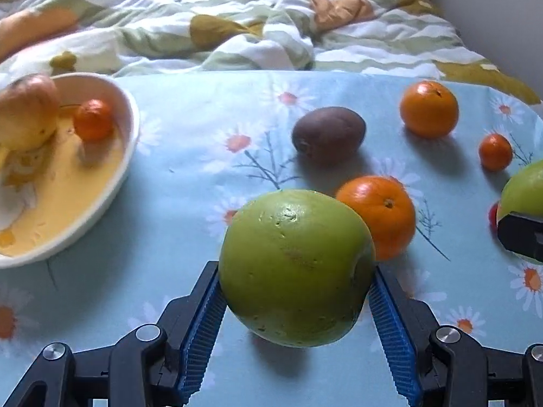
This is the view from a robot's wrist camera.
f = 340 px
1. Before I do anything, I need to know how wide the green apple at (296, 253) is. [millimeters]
48
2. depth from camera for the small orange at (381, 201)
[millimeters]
205
